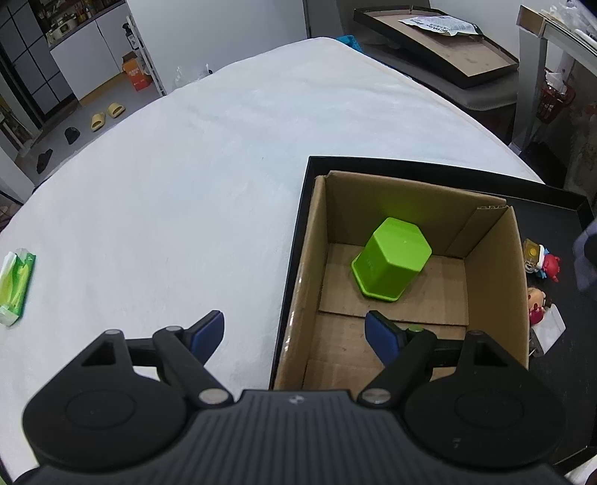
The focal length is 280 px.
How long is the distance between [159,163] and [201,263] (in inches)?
8.14

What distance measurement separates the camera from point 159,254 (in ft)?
0.968

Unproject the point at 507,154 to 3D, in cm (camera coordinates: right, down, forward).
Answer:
(30.7, -13.7, 29.7)

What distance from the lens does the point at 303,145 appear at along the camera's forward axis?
0.350 meters

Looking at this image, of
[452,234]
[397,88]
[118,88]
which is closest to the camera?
[452,234]

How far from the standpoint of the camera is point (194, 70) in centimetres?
114.9

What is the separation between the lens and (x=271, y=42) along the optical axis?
1247mm

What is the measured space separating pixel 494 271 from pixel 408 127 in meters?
0.258

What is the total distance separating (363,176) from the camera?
7.30 inches

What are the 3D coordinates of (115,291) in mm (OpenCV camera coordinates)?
(-214, 51, 278)

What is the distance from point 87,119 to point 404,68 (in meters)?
2.178

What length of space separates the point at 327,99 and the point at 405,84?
14.9 cm

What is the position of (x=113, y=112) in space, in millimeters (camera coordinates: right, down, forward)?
(-1204, -905, 1382)

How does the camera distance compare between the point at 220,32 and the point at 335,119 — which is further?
the point at 220,32

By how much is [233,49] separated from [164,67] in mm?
377

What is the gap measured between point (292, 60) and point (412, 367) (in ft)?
1.947

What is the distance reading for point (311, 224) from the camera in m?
0.169

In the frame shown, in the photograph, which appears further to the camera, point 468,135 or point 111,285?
point 468,135

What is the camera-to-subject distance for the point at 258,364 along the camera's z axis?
8.90 inches

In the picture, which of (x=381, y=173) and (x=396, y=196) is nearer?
(x=396, y=196)

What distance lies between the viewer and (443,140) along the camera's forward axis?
1.071 ft

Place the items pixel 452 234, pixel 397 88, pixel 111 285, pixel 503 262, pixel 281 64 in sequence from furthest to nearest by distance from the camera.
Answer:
pixel 281 64 → pixel 397 88 → pixel 111 285 → pixel 452 234 → pixel 503 262

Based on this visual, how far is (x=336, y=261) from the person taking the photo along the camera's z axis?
0.826 feet
